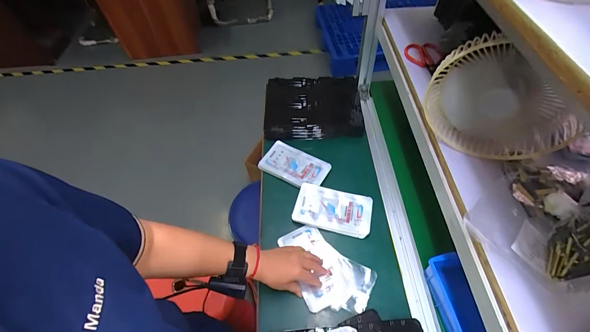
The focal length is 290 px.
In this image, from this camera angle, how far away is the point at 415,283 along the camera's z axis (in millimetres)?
589

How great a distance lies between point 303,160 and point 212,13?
2093 millimetres

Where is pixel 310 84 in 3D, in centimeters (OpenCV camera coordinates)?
(4.7, -25.1, 88.8)

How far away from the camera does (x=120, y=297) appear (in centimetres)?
24.7

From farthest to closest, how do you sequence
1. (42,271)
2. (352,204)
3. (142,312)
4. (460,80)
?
(352,204) > (460,80) > (142,312) > (42,271)

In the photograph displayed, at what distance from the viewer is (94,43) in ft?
7.496

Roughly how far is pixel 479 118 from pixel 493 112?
0.020 m

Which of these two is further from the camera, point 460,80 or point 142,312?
point 460,80

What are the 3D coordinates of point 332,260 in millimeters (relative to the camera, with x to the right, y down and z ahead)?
(80, 199, 611)

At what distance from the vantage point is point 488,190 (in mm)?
427

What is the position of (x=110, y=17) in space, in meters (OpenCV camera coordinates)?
(-1.220, -0.978, 1.904)

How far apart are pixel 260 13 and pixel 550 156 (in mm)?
2418

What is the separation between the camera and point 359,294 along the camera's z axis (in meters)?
0.572

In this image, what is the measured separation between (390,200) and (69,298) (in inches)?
24.96

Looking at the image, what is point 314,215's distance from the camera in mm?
660

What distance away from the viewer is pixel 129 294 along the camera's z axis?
0.260m

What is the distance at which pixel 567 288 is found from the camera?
35.0 cm

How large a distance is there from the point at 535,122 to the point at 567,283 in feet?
0.728

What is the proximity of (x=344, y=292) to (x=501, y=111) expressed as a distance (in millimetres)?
417

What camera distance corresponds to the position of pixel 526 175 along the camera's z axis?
1.355ft

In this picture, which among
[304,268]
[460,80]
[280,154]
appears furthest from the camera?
[280,154]

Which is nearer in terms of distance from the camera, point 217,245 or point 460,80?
point 460,80

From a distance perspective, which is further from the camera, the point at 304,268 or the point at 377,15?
the point at 377,15
